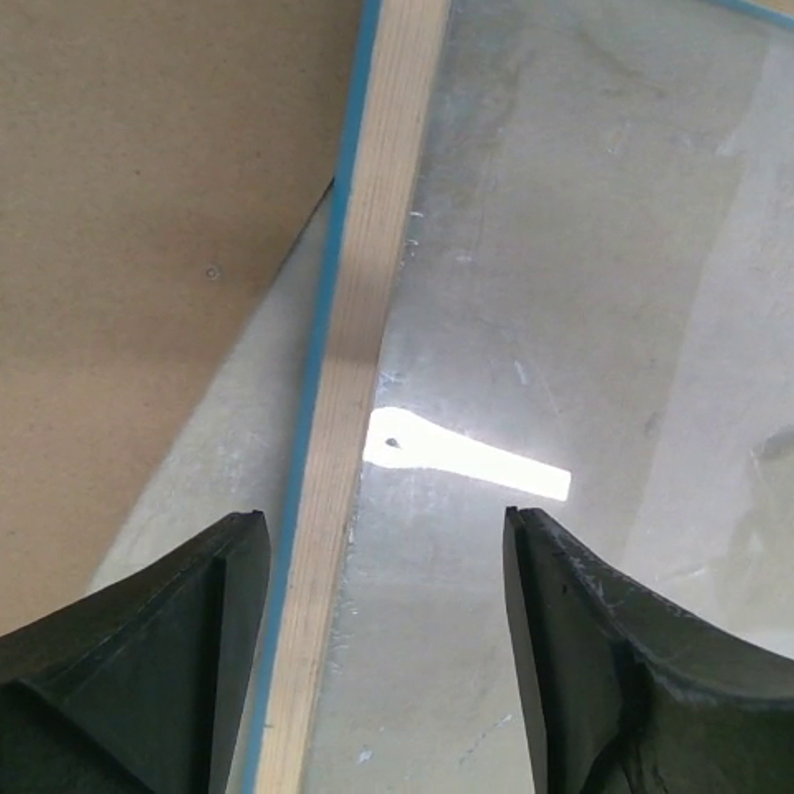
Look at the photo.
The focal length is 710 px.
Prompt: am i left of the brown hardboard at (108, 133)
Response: no

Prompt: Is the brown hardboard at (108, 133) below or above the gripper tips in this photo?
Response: above

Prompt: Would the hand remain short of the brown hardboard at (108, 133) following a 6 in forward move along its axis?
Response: no

